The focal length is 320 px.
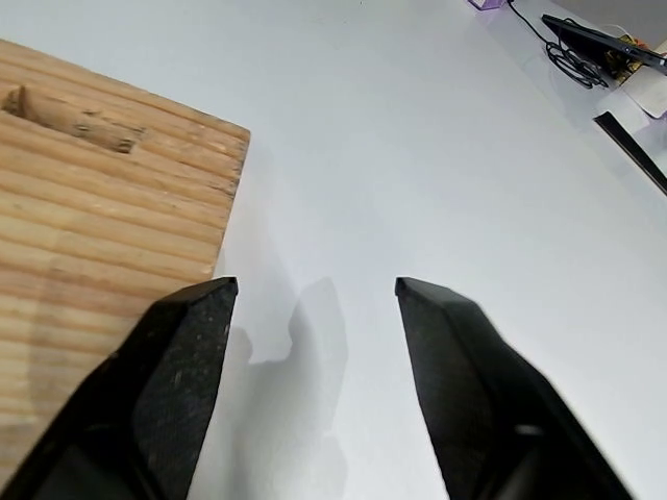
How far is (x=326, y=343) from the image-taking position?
0.125m

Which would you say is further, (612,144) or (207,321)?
(612,144)

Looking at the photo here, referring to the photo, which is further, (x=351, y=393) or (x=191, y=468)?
(x=351, y=393)

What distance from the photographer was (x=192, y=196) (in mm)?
117

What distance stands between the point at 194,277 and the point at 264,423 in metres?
0.054

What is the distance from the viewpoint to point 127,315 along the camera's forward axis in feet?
0.309

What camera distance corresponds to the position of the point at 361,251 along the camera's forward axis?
0.153 metres

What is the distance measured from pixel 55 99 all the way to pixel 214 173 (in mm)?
59

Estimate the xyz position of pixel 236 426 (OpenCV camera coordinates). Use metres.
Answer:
(-0.029, 0.051, 0.101)

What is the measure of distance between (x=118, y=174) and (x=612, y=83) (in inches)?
28.51

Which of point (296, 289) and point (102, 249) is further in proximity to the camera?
point (296, 289)

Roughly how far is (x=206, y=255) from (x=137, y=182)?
0.035 m

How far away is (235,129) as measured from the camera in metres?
0.134

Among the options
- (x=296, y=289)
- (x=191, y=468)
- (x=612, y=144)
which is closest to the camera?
(x=191, y=468)

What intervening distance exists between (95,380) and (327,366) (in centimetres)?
7.9

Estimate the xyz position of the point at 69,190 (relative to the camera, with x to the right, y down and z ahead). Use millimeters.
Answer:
(-82, -25, 101)

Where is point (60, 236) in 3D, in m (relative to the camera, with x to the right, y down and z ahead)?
(-0.080, -0.009, 0.095)

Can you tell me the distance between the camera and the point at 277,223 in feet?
0.467

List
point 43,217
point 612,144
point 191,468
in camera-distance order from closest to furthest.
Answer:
point 191,468, point 43,217, point 612,144

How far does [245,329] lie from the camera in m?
0.117

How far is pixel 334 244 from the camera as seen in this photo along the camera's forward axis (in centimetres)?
14.9

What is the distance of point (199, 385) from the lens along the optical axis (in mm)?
75

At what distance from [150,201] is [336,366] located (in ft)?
0.294
